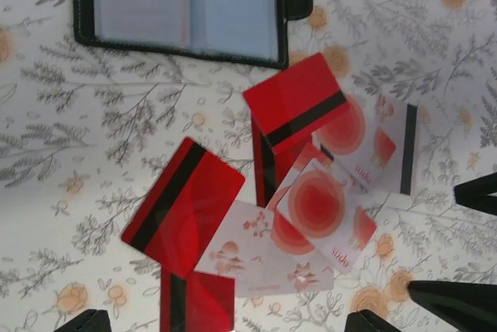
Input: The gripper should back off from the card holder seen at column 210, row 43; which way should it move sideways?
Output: Right.
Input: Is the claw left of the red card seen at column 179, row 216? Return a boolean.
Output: False
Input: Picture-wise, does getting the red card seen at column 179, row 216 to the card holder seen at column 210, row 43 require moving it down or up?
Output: Up.
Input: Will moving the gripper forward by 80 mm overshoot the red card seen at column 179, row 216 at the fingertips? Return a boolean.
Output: False
